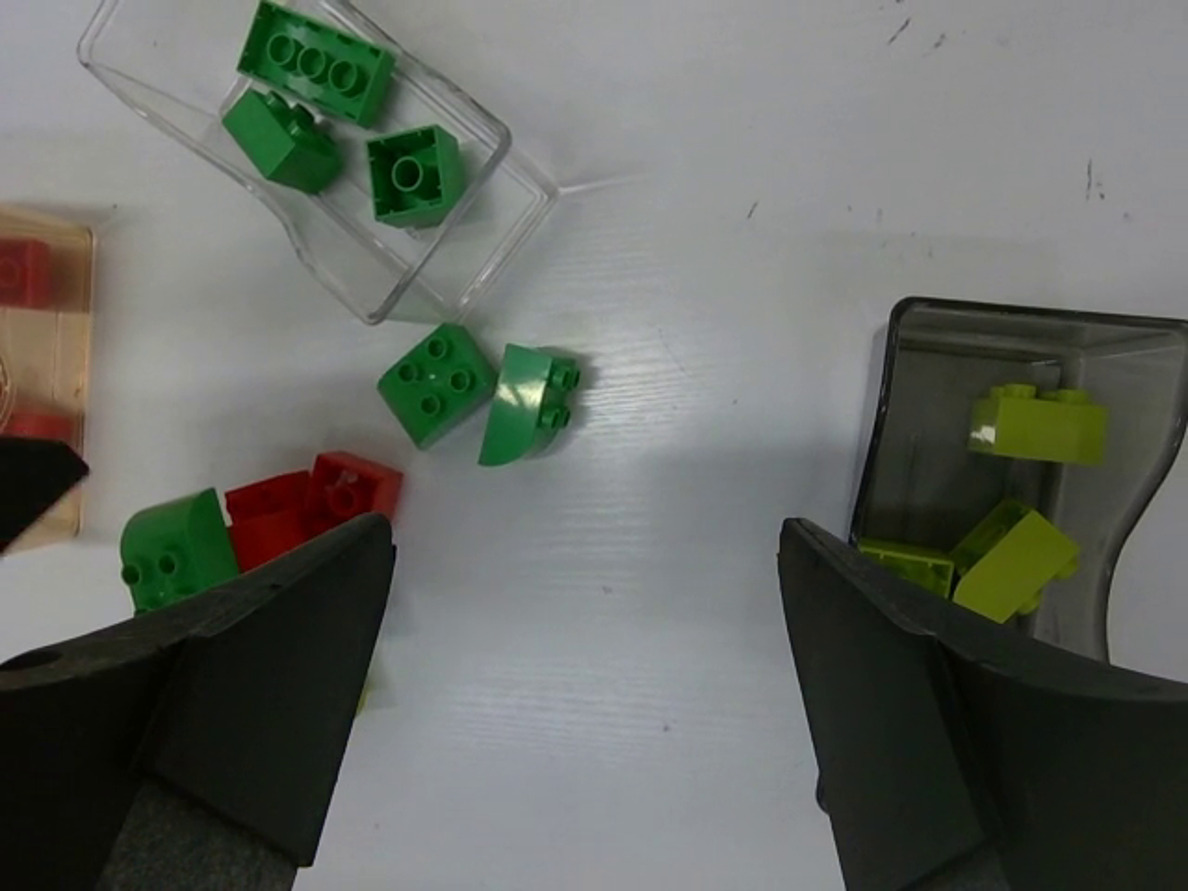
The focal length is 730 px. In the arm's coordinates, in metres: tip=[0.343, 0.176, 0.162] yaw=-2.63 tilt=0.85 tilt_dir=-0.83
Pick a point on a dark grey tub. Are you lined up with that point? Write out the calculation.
Dark grey tub: pixel (910, 427)
Spot straight below the gripper: (691, 472)
Error right in the image ≈ 0.082 m
Error up in the image ≈ 0.019 m
Image right, in the arm's axes = (cos(yaw), sin(yaw)) = (cos(-2.63), sin(-2.63)) = (-0.872, -0.490)
Image up, in the arm's axes = (-sin(yaw), cos(yaw)) = (0.490, -0.872)
Move = error right · image right + error up · image up = 0.082 · (-0.872, -0.490) + 0.019 · (0.490, -0.872) = (-0.062, -0.057) m
Target = tip + move = (0.343, 0.176) + (-0.062, -0.057) = (0.281, 0.119) m
Length of the move = √((-0.062)² + (-0.057)²) = 0.084 m
Lined up (within 0.02 m)? 0.084 ≥ 0.02, so no
